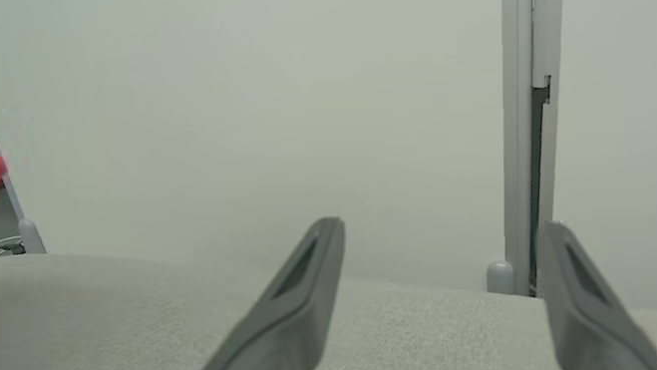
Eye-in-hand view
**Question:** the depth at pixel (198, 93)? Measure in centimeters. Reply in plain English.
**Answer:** Measured from the camera, pixel (198, 93) is 79.8 centimeters away.

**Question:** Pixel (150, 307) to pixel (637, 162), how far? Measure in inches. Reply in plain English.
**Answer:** Measured point to point, pixel (150, 307) and pixel (637, 162) are 21.1 inches apart.

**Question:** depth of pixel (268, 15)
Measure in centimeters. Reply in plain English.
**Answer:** The range from the camera to pixel (268, 15) is 69.7 centimeters.

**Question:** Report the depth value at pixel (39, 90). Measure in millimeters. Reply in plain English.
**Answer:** From the lens, pixel (39, 90) is about 960 millimeters away.

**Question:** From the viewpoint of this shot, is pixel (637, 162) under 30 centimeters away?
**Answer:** No.

